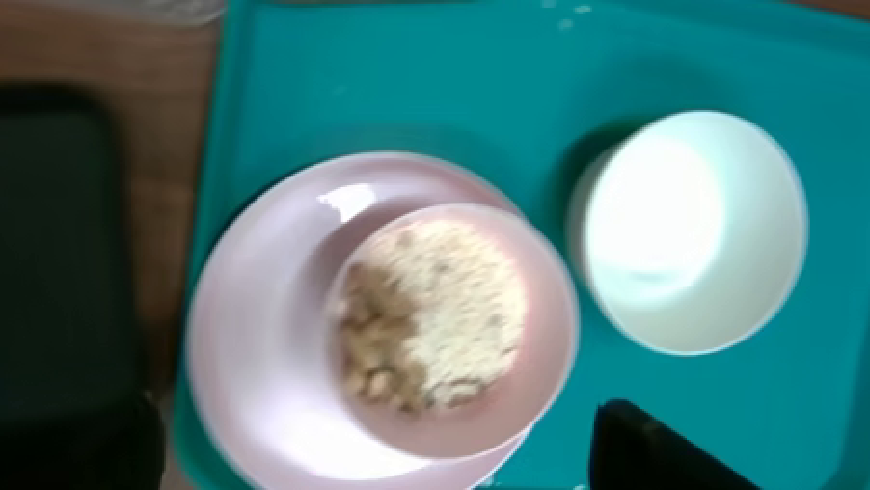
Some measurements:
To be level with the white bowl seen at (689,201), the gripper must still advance 9.5 inches.
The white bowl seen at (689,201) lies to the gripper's right.
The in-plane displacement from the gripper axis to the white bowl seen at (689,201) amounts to 6.8 inches right and 3.1 inches down.
